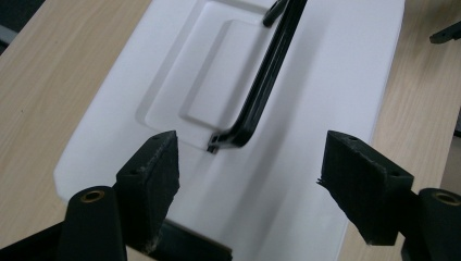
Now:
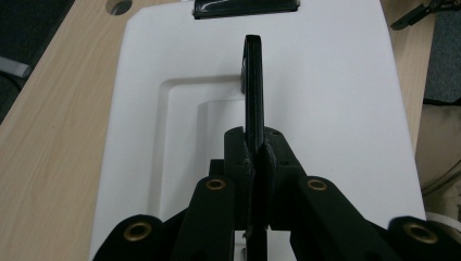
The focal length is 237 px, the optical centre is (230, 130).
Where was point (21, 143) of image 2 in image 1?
out of view
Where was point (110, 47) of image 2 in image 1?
[99, 27]
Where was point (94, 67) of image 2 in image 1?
[78, 48]
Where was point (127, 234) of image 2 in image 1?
on the gripper
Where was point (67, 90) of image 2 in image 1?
[45, 70]
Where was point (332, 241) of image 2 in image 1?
on the gripper
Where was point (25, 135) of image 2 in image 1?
out of view
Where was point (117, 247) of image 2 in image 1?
on the gripper
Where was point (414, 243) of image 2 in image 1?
on the gripper
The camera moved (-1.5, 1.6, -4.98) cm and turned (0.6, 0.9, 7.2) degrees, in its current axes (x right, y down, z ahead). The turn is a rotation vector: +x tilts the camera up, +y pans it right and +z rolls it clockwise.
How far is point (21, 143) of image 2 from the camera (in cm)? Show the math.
Match in image 1: out of view, so can't triangulate
Estimated depth ≈ 36.8 cm
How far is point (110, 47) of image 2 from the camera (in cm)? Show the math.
Match in image 1: (99, 27)
Lens distortion: small
With the camera's turn undone = (99, 27) rotated by (-0.6, -0.9, -7.2) degrees = (83, 47)
Parallax in x = 83 − 110 = -27 px
Pixels from centre = 83 − 230 = -147 px
Depth = (focal length × move right − pixels from centre × move ahead) ÷ parallax = (237 × (-1.5) − (-147) × (-4.98)) ÷ (-27) = (-355.5 − 732.06) ÷ (-27) = -1087.56 ÷ (-27) = 40.3 cm
